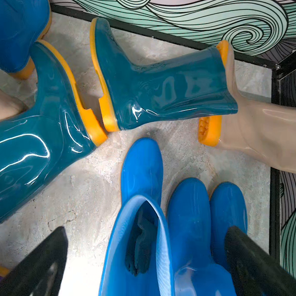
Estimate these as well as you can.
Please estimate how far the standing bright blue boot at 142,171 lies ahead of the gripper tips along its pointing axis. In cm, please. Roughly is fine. Along where the gripper points, the separation between its tips and the standing bright blue boot at 142,171 is 23 cm.
